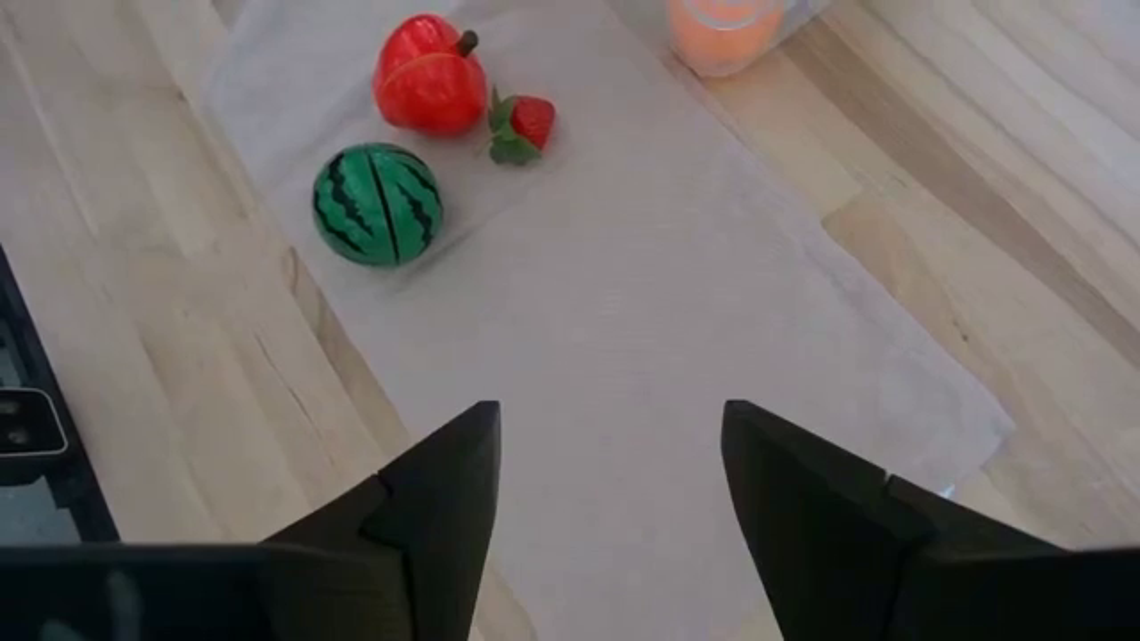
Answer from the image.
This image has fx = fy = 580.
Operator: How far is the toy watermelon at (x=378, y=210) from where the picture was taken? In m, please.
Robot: 0.267
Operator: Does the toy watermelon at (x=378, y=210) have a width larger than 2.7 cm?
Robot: Yes.
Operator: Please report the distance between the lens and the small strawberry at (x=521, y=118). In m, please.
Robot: 0.296
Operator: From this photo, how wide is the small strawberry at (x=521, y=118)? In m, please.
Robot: 0.031
